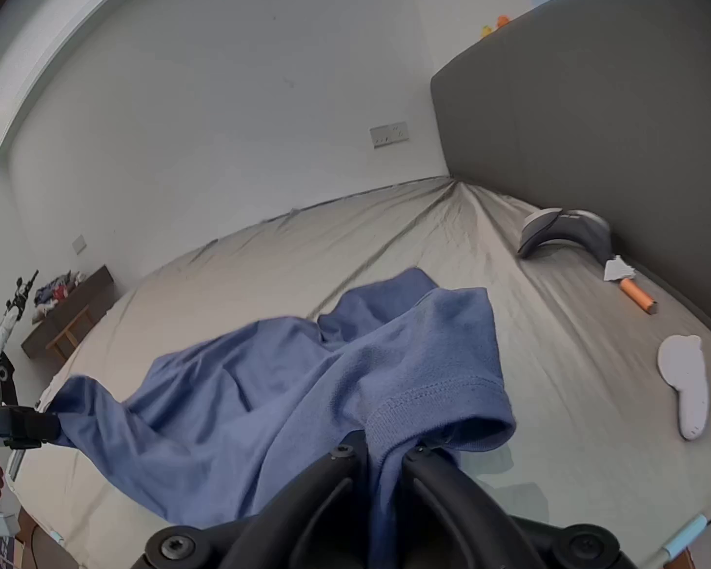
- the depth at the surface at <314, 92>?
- Close to 113.2 cm.
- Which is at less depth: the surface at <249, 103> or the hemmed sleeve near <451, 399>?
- The hemmed sleeve near <451, 399> is nearer the lens.
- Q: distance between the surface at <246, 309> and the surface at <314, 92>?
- Around 111.9 cm.
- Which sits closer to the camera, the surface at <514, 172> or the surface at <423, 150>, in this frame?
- The surface at <514, 172> is closer.
